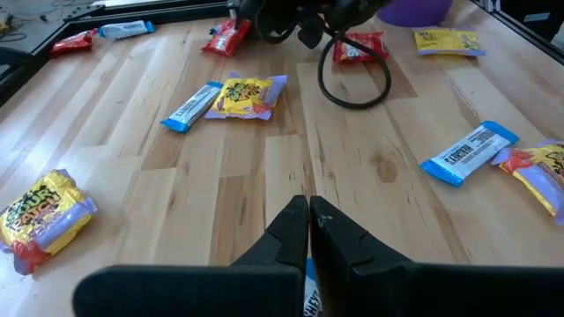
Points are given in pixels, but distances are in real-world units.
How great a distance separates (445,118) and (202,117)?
26.6 centimetres

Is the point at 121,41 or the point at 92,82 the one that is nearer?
the point at 92,82

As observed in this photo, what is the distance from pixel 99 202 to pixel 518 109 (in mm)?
426

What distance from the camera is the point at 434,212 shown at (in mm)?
224

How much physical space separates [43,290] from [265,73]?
1.041ft

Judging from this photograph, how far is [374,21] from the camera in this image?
0.465 m

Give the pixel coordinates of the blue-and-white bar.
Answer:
(307, 282)

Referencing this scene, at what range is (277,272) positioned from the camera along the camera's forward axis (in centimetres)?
3.5

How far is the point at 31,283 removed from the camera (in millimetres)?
213

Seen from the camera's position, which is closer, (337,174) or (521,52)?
(337,174)

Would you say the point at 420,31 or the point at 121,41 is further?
the point at 121,41

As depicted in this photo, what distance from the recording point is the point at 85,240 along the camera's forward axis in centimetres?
23.4

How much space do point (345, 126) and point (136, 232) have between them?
0.220 meters

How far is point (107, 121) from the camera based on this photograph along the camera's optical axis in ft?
1.129

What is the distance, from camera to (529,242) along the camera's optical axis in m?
0.201

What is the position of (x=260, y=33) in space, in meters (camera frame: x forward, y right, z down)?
(0.327, -0.027, -0.147)

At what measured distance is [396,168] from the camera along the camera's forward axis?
257mm

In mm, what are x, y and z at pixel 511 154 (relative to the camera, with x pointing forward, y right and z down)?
(236, 190, -5)
